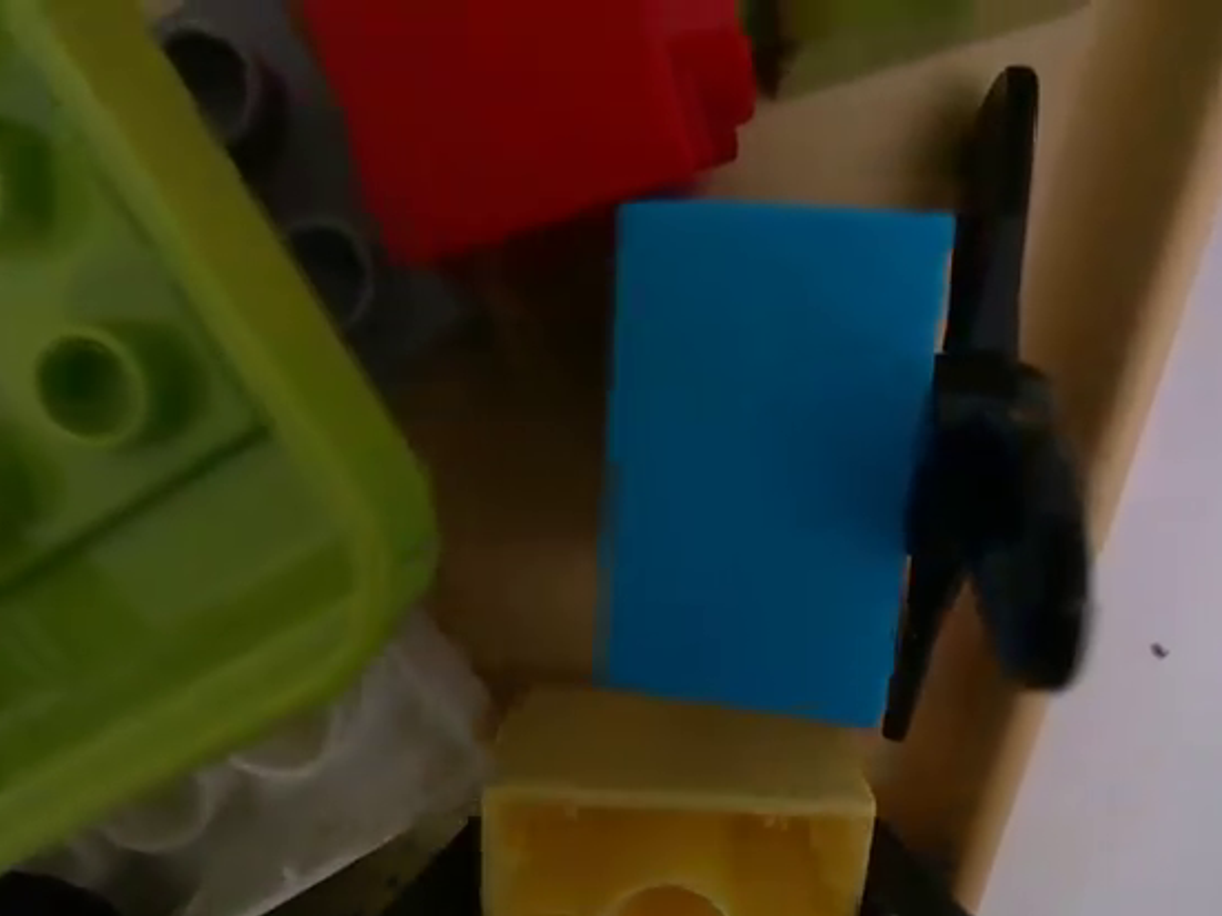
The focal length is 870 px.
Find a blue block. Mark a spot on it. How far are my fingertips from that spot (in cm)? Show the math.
Where the fingertips would meet: at (668, 855), depth ~ 9.5 cm
Blue block: at (775, 327), depth ~ 5.1 cm
Forward = object depth - fingertip depth = 5.1 - 9.5 = -4.4 cm
Right of the fingertips ~ 0.6 cm
Down from the fingertips ~ -4.7 cm
Straight-line distance = sqrt(forward**2 + right**2 + down**2) = sqrt((-4.4)**2 + 0.6**2 + (-4.7)**2) = 6.5 cm
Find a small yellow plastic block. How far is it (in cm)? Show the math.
Location: (677, 843)
Edges: (484, 876), (863, 876)
Size in pixels = 863 - 484 = 379 px
Physical size ~ 3.0 cm
Depth = focal length * physical size / size in pixels = 870 * 3.0 / 379 = 6.9 cm
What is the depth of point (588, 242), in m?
0.082
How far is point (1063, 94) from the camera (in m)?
0.076
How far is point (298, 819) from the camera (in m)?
0.084
